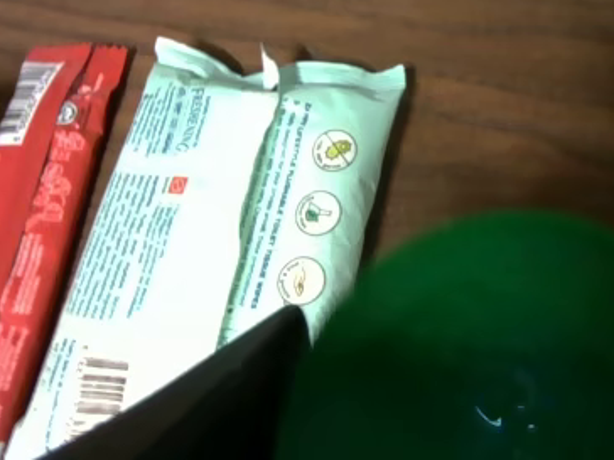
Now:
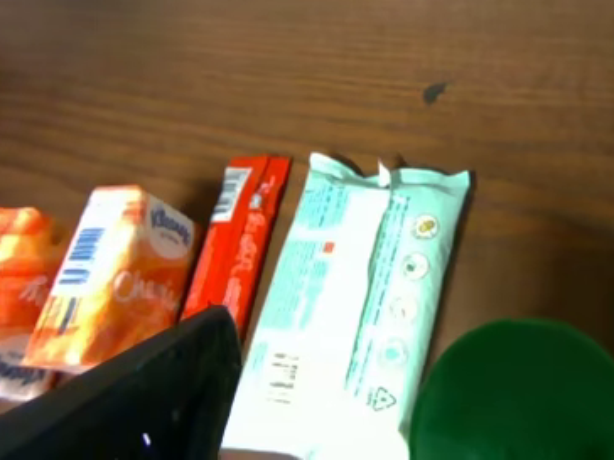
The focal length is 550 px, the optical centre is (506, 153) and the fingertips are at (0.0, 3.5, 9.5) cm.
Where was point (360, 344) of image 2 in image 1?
[229, 339]
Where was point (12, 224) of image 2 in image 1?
out of view
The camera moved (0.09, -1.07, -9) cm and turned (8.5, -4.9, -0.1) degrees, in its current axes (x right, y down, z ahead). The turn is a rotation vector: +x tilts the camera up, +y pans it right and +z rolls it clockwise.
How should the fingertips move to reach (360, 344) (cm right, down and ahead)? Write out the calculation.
Same point in image 1: (229, 339)
Lens distortion: small
Corrected for the turn = (229, 339) rotated by (-8.5, 4.9, 0.1) degrees = (270, 425)
Parallax in x = 270 - 360 = -90 px
Pixels from centre = 270 - 506 = -236 px
Depth = (focal length × move right - pixels from centre × move ahead) / parallax = (550 × 0.09 - (-236) × (-9)) / (-90) = (49.5 - 2124) / (-90) = -2074.5 / (-90) = 23.1 cm
Right of the camera = (x - centre x) × depth / focal length = (360 - 506) × 23.1 / 550 = -6.1 cm
Down from the camera = (y - centre y) × depth / focal length = (344 - 153) × 23.1 / 550 = 8.0 cm
Offset = (right, down, depth) - fingertips = (-6.1, 8.0, 23.1) - (0.0, 3.5, 9.5) = (-6.1, 4.5, 13.6) cm
Between the fingers? no
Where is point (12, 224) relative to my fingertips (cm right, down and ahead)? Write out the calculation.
Same point in image 1: out of view, so can't triangulate
Estimated depth ≈ 23.2 cm
Right of the camera ≈ -21.1 cm
Down from the camera ≈ 3.0 cm
Offset = (right, down, depth) - fingertips = (-21.1, 3.0, 23.2) - (0.0, 3.5, 9.5) = (-21.1, -0.5, 13.7) cm
Between the fingers? no
